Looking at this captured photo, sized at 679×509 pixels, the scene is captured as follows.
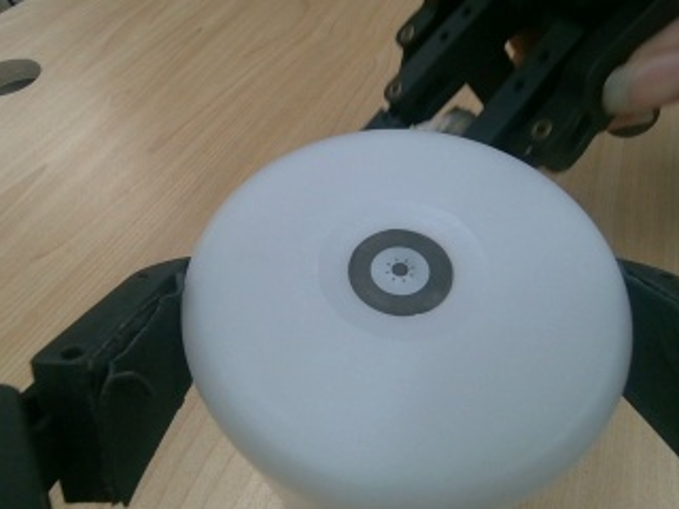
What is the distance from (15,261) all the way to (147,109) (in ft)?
0.433

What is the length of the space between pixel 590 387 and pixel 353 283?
0.128ft

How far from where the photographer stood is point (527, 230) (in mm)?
81

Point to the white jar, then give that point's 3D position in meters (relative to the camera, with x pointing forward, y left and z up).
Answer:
(406, 327), at (0.072, -0.010, -0.011)

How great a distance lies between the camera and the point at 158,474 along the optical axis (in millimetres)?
175

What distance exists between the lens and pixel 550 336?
0.070 meters

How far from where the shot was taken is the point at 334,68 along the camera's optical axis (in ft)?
1.100

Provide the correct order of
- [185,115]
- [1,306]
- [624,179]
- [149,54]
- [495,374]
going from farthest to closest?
[149,54] → [185,115] → [624,179] → [1,306] → [495,374]

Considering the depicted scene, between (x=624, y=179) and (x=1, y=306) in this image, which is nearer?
(x=1, y=306)

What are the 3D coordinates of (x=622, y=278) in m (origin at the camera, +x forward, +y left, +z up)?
(0.080, -0.050, -0.004)

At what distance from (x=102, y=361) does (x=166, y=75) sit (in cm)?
32.4

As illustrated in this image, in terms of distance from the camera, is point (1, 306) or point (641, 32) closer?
point (641, 32)

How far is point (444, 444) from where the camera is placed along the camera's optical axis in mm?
61

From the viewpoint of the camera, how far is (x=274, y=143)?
28.8 cm

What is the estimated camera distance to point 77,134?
0.974ft

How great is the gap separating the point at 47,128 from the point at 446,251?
1.039 feet

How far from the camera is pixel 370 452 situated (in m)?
0.061

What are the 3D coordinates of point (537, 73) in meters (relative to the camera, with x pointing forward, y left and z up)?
(0.126, -0.055, 0.050)
